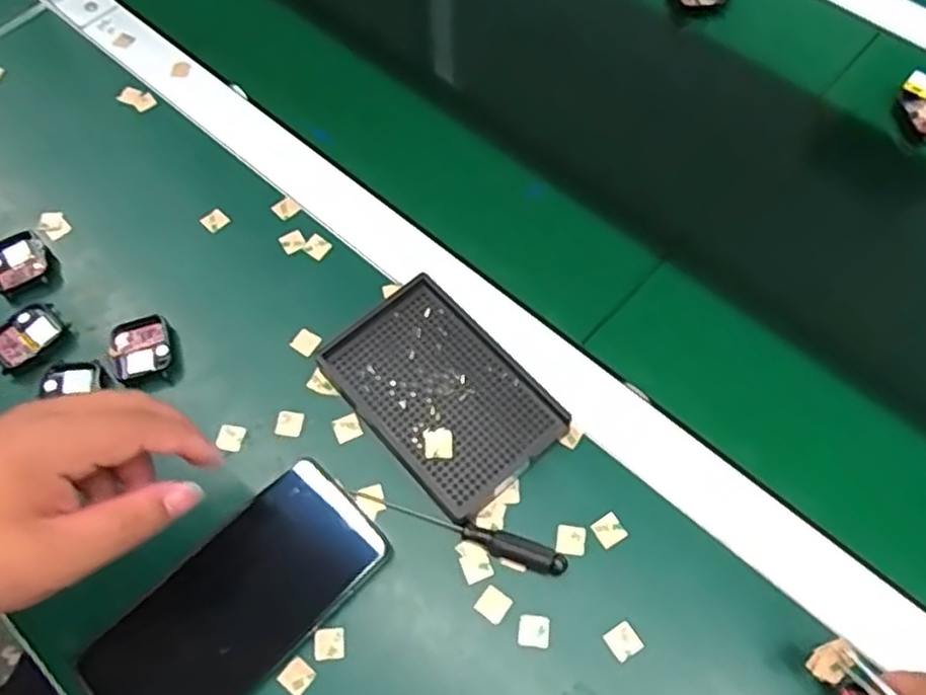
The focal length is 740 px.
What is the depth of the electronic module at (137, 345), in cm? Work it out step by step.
Edges: (109, 359), (173, 338)
Physical size parallel to the image plane ≈ 4.3 cm
Size in pixels = √((173 − 109)² + (359 − 338)²) = 67 px
Distance = focal length × physical size ÷ size in pixels = 740 × 4.3 ÷ 67 = 47.5 cm
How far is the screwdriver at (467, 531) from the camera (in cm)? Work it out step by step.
Edges: (352, 491), (566, 571)
Physical size parallel to the image plane ≈ 13.0 cm
Size in pixels = √((566 − 352)² + (571 − 491)²) = 228 px
Distance = focal length × physical size ÷ size in pixels = 740 × 13.0 ÷ 228 = 42.2 cm
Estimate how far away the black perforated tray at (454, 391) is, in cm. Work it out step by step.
Edges: (370, 312), (519, 474)
Physical size parallel to the image plane ≈ 13.5 cm
Size in pixels = √((519 − 370)² + (474 − 312)²) = 220 px
Distance = focal length × physical size ÷ size in pixels = 740 × 13.5 ÷ 220 = 45.4 cm
